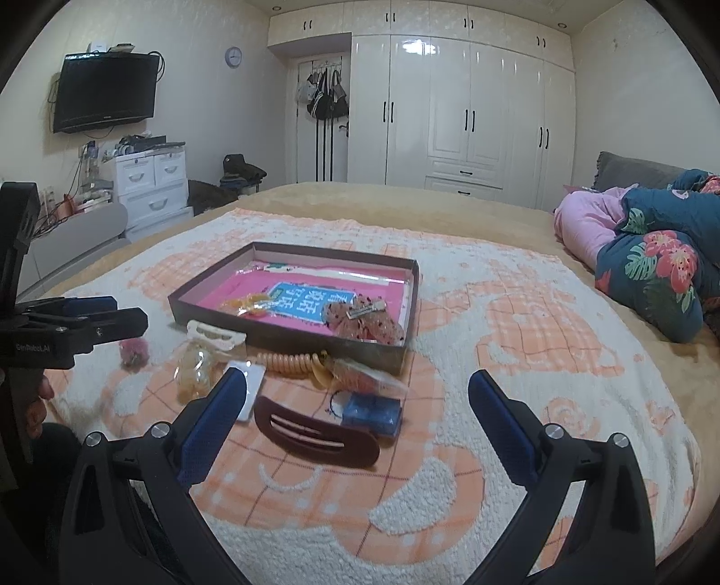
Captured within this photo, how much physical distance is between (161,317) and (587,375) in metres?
0.56

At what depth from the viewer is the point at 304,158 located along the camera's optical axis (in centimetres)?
319.0

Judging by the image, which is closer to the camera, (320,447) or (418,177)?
(320,447)

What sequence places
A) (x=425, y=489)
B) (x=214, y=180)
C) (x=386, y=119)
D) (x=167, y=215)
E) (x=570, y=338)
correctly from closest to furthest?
(x=425, y=489) → (x=570, y=338) → (x=167, y=215) → (x=214, y=180) → (x=386, y=119)

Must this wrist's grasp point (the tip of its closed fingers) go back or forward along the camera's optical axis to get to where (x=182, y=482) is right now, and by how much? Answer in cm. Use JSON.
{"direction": "back", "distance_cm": 7.9}

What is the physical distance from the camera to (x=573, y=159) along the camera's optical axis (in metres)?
1.90

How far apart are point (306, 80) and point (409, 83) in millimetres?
1441

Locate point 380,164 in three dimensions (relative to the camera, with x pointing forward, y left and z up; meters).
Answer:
(2.534, -0.236, 1.312)

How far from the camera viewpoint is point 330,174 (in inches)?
126.01

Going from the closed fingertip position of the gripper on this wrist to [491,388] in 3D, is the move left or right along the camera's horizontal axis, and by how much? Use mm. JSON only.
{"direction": "right", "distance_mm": 49}

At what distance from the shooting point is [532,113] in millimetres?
1841

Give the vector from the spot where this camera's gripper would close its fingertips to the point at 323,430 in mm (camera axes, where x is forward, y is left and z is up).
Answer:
(46, 24, -57)

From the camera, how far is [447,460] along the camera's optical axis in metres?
0.17

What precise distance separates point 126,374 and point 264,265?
1.019ft

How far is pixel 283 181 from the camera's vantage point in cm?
331.5

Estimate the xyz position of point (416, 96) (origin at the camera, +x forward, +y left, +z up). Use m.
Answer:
(2.107, -0.569, 1.924)

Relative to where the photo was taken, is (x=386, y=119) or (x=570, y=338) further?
(x=386, y=119)

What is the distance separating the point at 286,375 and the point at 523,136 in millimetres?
2920

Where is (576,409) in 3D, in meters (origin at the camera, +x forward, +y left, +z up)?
(0.196, -0.223, -0.116)

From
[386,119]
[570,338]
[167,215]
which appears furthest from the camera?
[386,119]

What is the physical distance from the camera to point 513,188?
2.27 metres

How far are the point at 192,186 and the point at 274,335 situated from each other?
1804 mm

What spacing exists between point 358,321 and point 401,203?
0.93 metres

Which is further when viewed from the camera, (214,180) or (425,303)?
(214,180)

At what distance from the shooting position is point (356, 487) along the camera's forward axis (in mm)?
154

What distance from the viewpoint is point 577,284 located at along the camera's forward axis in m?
0.47

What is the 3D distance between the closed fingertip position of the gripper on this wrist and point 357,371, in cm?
8.2
